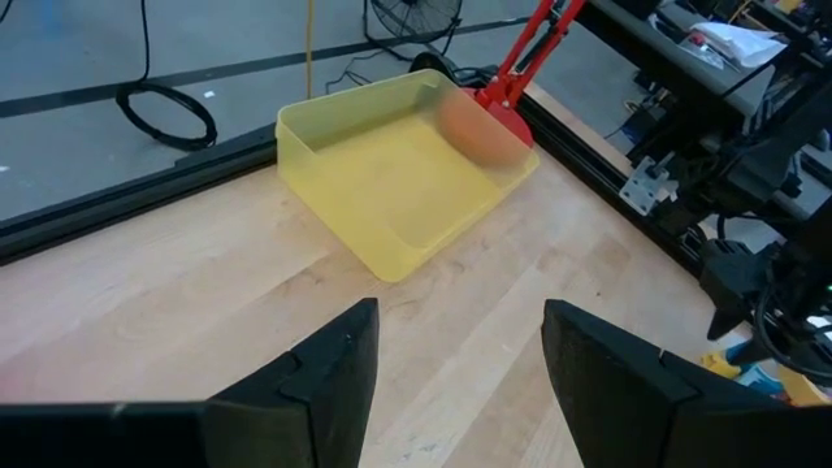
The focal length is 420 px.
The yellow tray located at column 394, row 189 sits 37.0 cm from the gripper's fingertips.
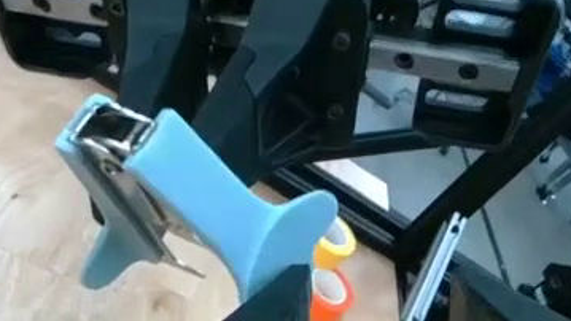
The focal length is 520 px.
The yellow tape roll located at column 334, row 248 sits 39.7 cm from the gripper's fingertips.
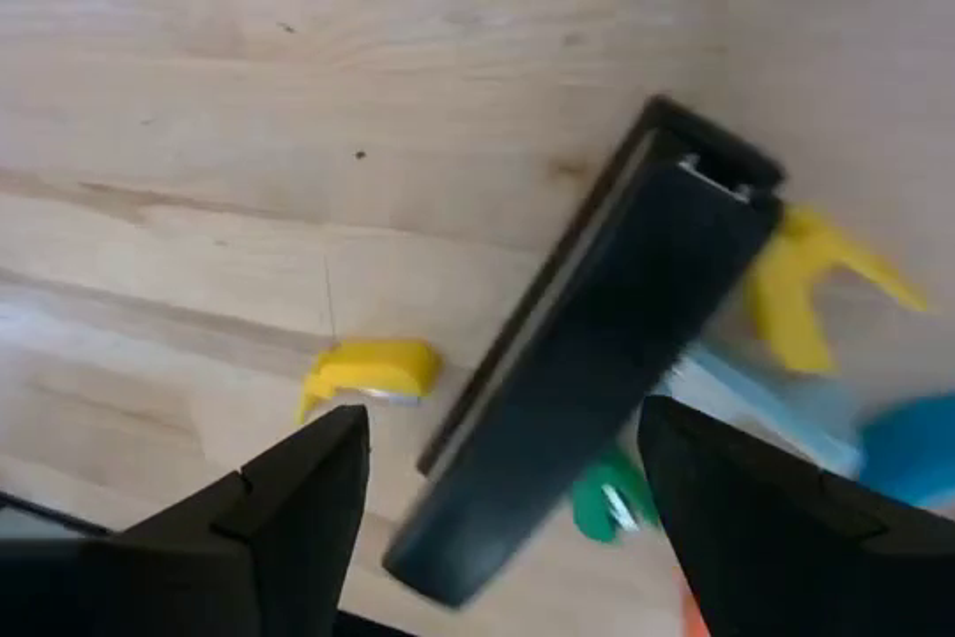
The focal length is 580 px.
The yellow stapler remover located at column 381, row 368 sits 8.9 cm from the gripper's fingertips.
